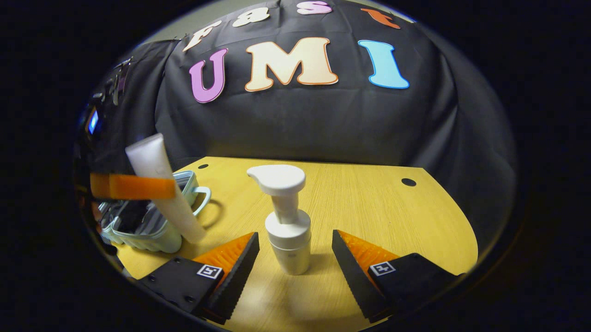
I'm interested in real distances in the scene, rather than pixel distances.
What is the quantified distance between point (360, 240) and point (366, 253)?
23 millimetres

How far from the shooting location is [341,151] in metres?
0.543

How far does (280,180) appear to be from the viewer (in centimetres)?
10.1

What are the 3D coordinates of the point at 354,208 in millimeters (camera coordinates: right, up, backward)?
(136, -100, -314)

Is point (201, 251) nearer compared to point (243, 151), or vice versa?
point (201, 251)

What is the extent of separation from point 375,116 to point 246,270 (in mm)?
570

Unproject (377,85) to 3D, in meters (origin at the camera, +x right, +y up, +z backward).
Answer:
(0.291, 0.339, -0.393)

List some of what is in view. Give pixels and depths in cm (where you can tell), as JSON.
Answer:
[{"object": "open suitcase", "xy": [143, 226]}, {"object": "wooden table", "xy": [369, 207], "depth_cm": 30.9}, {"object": "white pump bottle", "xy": [286, 221], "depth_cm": 12.0}]

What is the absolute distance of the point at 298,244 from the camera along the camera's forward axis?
123 millimetres

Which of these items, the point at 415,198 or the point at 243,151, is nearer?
the point at 415,198

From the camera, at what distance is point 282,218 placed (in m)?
0.117

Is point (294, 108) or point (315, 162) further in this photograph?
point (315, 162)

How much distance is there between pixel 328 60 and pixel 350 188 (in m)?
0.519

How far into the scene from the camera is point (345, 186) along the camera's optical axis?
0.407 m

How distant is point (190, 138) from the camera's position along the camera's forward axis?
0.684 metres

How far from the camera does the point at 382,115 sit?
17.09 inches

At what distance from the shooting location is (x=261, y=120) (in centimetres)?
55.1

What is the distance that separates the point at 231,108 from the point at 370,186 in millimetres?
629
